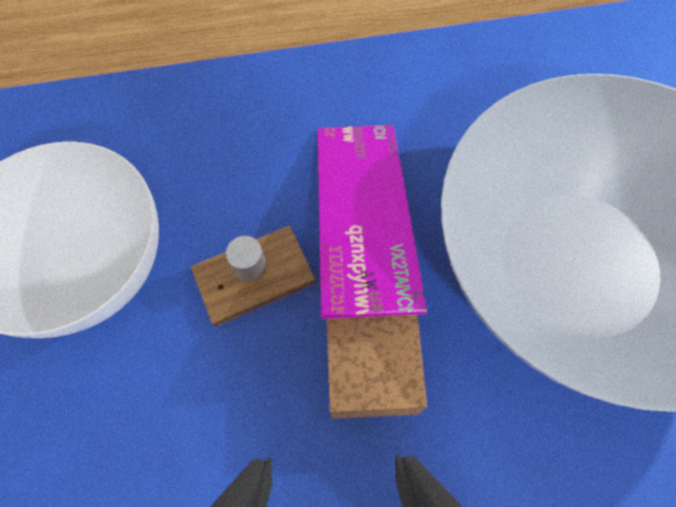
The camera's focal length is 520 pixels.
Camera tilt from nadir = 23°
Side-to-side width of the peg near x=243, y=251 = 2.5 centimetres
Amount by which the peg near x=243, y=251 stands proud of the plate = 2.9 centimetres
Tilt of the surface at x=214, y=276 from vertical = 90°
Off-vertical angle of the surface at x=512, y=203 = 51°
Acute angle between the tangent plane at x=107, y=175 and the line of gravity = 25°
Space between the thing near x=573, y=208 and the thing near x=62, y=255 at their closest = 19.0 centimetres
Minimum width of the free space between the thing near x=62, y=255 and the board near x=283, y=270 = 2.9 centimetres
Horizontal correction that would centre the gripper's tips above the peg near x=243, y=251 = 16.0 centimetres
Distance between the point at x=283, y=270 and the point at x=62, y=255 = 17.7 centimetres
